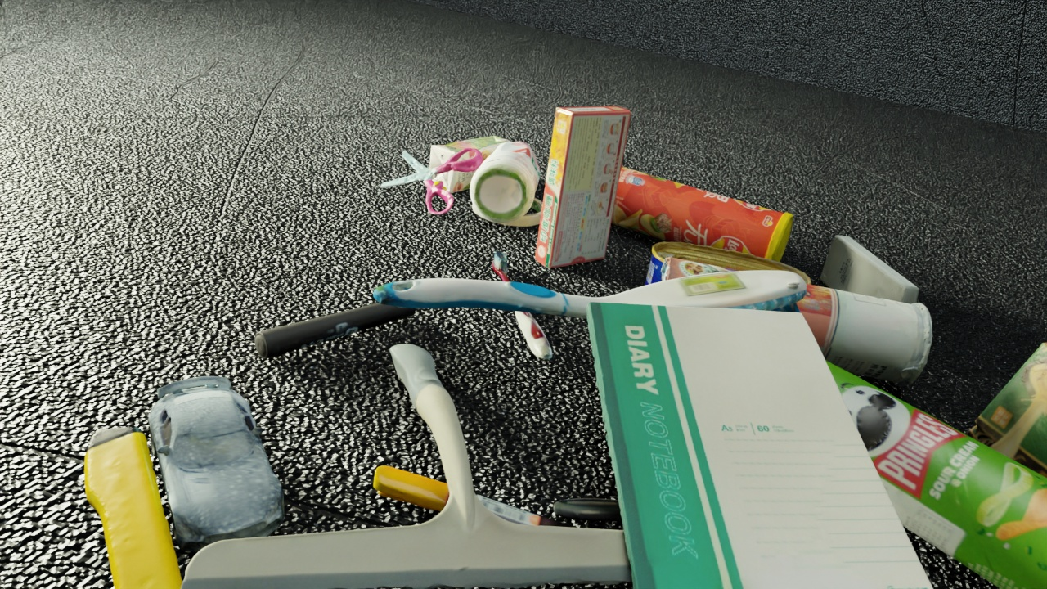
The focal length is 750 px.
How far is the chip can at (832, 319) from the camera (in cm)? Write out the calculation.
Edges: (659, 280), (932, 333)
Physical span across the view ≈ 23.6 cm
Apparent span = sqrt((932 - 659)^2 + (333 - 280)^2) = 278 px
Depth = focal length * physical span / apparent span = 750 * 23.6 / 278 = 63.7 cm
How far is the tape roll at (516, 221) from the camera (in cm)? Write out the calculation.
Edges: (484, 219), (541, 202)
Physical span across the view ≈ 6.9 cm
Apparent span = sqrt((541 - 484)^2 + (219 - 202)^2) = 59 px
Depth = focal length * physical span / apparent span = 750 * 6.9 / 59 = 87.7 cm
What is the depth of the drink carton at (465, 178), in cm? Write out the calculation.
Edges: (429, 153), (507, 141)
Physical span across the view ≈ 9.9 cm
Apparent span = sqrt((507 - 429)^2 + (153 - 141)^2) = 79 px
Depth = focal length * physical span / apparent span = 750 * 9.9 / 79 = 94.0 cm
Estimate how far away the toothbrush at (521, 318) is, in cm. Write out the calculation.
Edges: (493, 254), (546, 360)
Physical span across the view ≈ 10.3 cm
Apparent span = sqrt((546 - 493)^2 + (360 - 254)^2) = 119 px
Depth = focal length * physical span / apparent span = 750 * 10.3 / 119 = 64.9 cm
